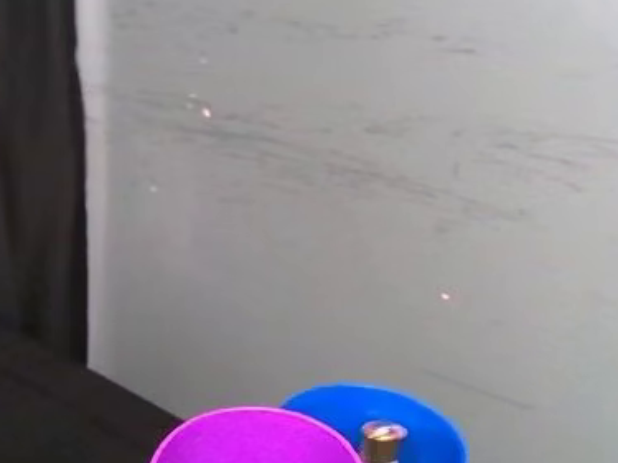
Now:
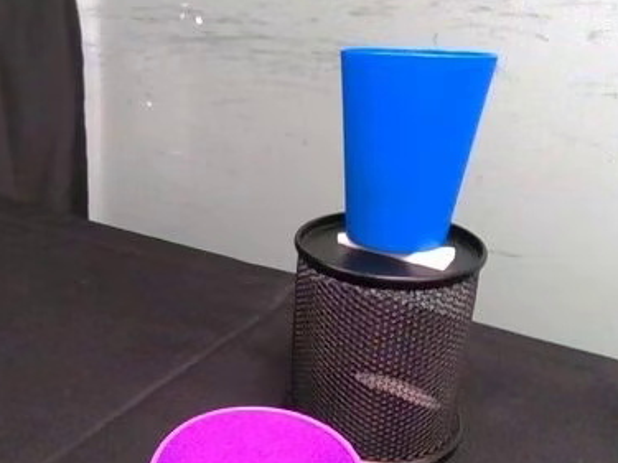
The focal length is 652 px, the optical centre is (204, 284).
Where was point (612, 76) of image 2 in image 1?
out of view
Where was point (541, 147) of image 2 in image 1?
[566, 302]
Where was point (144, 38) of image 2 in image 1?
[150, 123]
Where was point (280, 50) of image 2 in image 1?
[290, 156]
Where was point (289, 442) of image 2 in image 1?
moved
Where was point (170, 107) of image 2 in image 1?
[174, 197]
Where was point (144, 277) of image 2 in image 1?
out of view
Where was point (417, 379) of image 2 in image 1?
out of view
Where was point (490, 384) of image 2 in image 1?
out of view
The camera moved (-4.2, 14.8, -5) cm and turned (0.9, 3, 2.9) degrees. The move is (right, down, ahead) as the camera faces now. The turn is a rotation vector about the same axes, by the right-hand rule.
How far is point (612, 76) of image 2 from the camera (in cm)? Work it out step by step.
Same point in image 1: out of view, so can't triangulate
Depth ≈ 59.9 cm
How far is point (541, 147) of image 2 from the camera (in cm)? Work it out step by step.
Same point in image 1: (566, 302)
Lens distortion: small
With the camera's turn undone = (566, 302) rotated by (-0.9, -3, -2.9) degrees = (523, 295)
Disparity in y = 295 - 147 = 148 px
Pixels from centre = 295 - 284 = 11 px
Depth = (focal length · move down - pixels from centre · move ahead) / disparity = (652 · 14.8 - 11 · (-5)) / 148 = (9649.6 - (-55)) / 148 = 9704.6 / 148 = 65.6 cm
